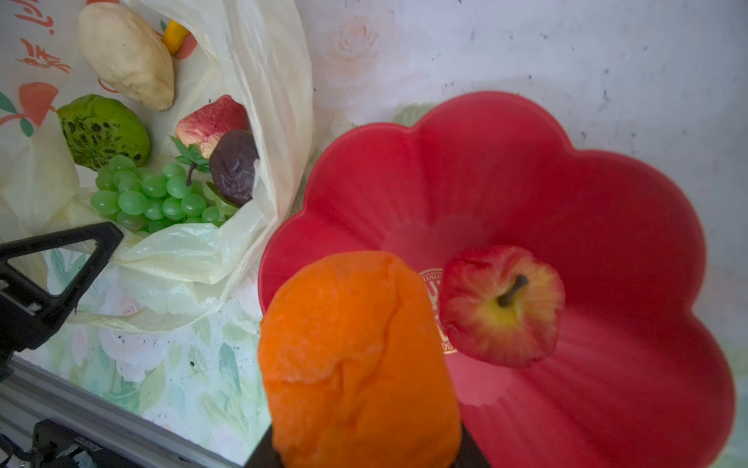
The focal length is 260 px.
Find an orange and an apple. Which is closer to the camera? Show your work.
Orange: at (355, 356), depth ≈ 6.4 cm
Apple: at (501, 303), depth ≈ 13.1 cm
Comparison: 6.4 < 13.1
Closer to the camera: orange
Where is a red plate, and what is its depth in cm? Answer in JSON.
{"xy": [607, 182], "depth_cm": 13.6}
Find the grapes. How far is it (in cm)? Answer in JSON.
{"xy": [149, 198], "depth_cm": 23.2}
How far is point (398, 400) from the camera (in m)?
0.061
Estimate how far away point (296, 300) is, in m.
0.072
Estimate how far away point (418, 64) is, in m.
0.212
